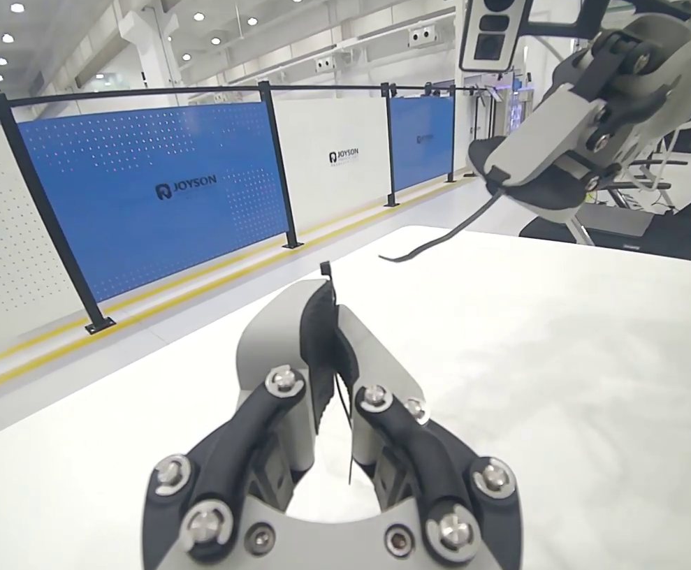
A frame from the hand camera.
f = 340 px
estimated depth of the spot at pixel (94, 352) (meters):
1.56
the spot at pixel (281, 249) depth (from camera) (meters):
2.68
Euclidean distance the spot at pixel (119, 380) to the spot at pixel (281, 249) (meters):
2.37
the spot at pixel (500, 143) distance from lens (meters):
0.16
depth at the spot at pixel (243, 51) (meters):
5.26
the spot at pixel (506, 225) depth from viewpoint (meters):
2.52
